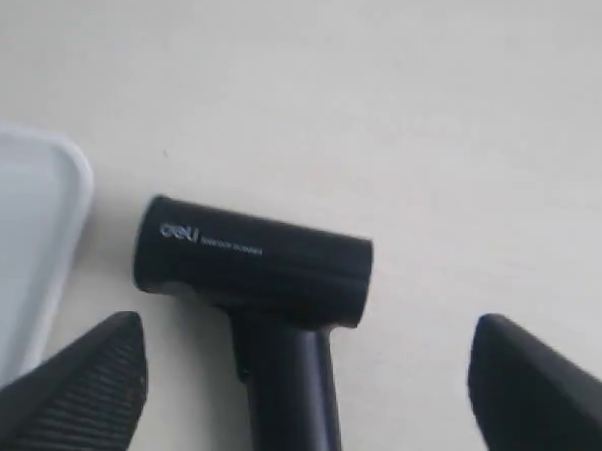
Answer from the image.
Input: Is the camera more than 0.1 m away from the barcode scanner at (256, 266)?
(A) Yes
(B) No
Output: A
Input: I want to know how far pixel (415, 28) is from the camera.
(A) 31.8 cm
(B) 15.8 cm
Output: A
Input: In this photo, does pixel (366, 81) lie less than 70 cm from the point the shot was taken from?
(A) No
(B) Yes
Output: B
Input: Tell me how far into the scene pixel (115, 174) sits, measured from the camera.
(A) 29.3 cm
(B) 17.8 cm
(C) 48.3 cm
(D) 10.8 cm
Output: A
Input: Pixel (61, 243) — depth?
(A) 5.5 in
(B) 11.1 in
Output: B
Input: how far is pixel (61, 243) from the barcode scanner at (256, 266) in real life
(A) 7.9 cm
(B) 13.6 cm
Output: B
